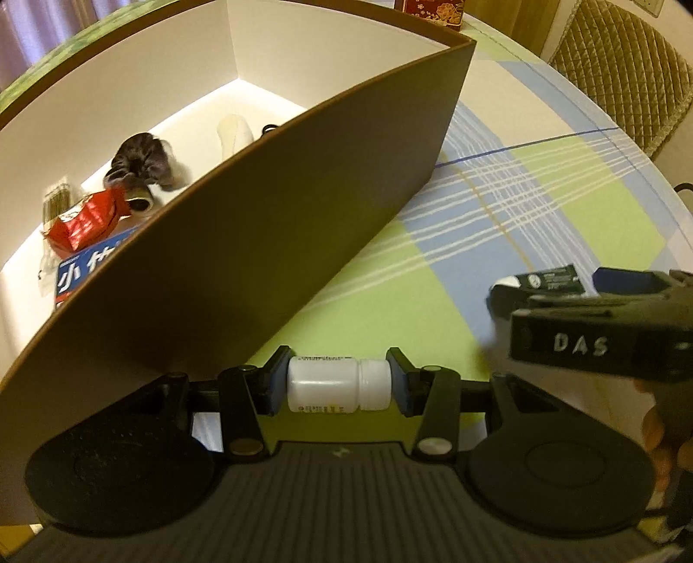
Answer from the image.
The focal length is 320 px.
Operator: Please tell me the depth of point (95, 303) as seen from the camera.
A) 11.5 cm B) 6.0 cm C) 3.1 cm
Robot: B)
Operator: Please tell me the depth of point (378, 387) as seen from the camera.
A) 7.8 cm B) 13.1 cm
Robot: B)
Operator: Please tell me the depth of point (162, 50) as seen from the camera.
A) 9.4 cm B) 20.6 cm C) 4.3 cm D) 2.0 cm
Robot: B)
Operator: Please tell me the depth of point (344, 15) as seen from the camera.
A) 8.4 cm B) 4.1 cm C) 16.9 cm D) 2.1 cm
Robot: C)
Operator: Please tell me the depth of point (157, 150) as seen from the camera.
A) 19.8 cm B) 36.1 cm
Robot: A)
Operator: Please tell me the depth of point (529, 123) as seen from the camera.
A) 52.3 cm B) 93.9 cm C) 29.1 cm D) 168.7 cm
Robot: C)
